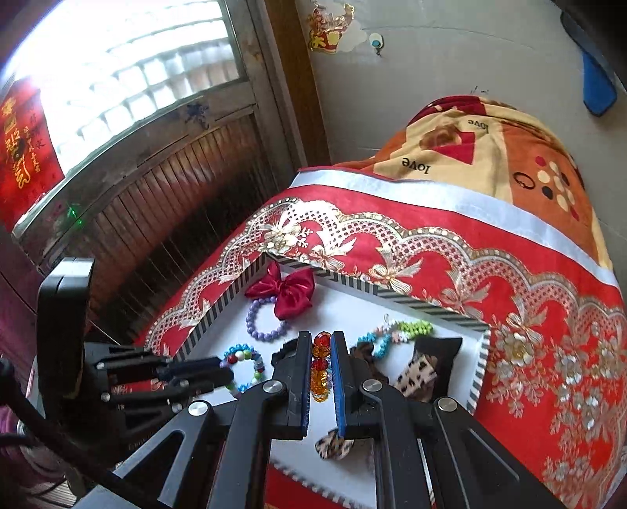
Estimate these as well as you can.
Quick one: depth of the point at [149, 186]? 38.4 cm.
Quick one: depth of the point at [122, 344]? 41.1 cm.
Quick one: depth of the point at [368, 412]? 7.2 cm.
Quick one: depth of the point at [386, 107]? 53.7 cm.
Quick one: depth of the point at [326, 421]? 22.0 cm.
Quick one: depth of the point at [152, 216]? 41.5 cm.
Tell me the distance between the camera and the point at [156, 290]. 47.2 cm.
I want to know how far the point at [386, 107] is from the point at [152, 216]. 65.8 cm.
